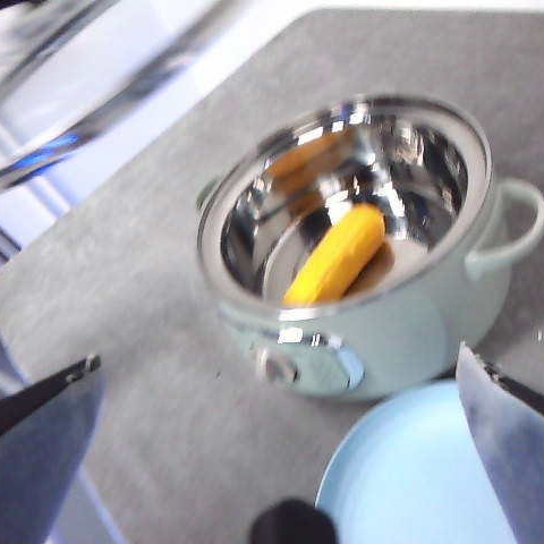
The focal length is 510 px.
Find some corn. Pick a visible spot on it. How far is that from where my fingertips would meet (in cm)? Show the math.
Where the fingertips would meet: at (285, 368), depth: about 13.4 cm
Corn: at (336, 254), depth: about 42.8 cm
Forward = object depth - fingertip depth = 42.8 - 13.4 = 29.4 cm
Right of the fingertips: about 4.2 cm
Down from the fingertips: about -3.9 cm
Distance = sqrt(forward^2 + right^2 + down^2) = sqrt(29.4^2 + 4.2^2 + (-3.9)^2) = 30.0 cm
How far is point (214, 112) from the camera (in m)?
0.87
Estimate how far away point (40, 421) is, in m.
0.08
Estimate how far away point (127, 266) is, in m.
0.68
